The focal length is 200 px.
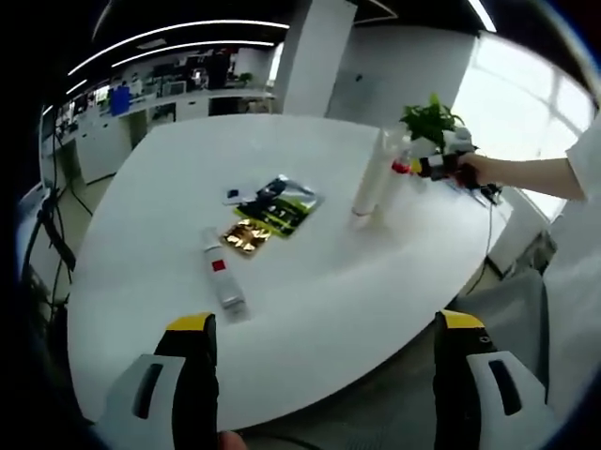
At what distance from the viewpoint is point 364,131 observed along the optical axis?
1.09 meters

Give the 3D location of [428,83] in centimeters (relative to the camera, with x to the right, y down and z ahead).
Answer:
(135.5, -182.7, 167.1)

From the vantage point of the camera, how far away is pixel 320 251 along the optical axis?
0.984ft

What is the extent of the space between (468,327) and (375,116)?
3.10 m

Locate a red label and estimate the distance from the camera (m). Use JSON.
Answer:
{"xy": [218, 265], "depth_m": 0.209}

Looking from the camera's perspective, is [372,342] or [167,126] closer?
[372,342]

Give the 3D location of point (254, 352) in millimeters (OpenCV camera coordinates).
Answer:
(-67, 128, 173)

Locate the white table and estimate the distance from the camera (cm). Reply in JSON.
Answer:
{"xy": [310, 291], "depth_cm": 24.7}

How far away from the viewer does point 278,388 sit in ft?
0.49

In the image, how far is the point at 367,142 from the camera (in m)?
0.88

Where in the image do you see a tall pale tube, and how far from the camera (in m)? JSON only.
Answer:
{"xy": [368, 183], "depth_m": 0.298}

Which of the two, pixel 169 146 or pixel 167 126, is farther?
pixel 167 126

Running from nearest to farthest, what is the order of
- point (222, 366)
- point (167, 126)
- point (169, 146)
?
point (222, 366) < point (169, 146) < point (167, 126)

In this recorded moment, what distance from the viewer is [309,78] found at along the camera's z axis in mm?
2110

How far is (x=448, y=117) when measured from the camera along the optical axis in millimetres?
726

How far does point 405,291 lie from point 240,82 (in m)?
3.78

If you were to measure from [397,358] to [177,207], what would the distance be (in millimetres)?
422

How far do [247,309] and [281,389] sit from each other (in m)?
0.10

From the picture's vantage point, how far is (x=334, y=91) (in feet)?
9.46

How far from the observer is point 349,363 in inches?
7.25

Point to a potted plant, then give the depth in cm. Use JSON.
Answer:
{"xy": [427, 120], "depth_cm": 80.3}
